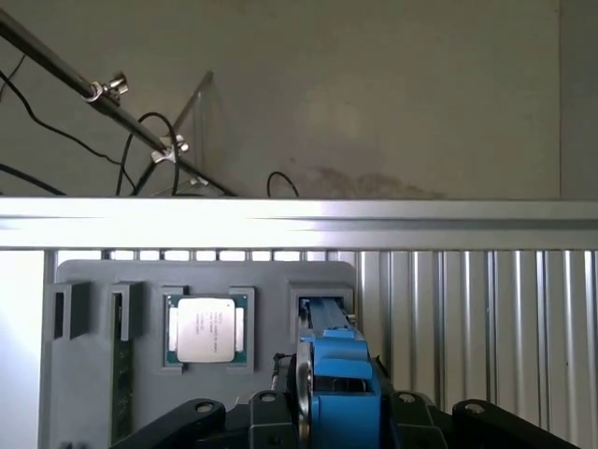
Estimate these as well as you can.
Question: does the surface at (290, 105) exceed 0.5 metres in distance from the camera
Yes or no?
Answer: yes

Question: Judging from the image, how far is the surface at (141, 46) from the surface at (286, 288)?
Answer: 1.139 metres

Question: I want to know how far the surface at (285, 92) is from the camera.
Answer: 1.123 metres

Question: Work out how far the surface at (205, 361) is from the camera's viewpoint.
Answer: 0.242 metres

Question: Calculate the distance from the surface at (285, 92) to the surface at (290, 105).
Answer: 0.044 metres

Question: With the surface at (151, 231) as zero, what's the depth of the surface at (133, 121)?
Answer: 0.281 metres

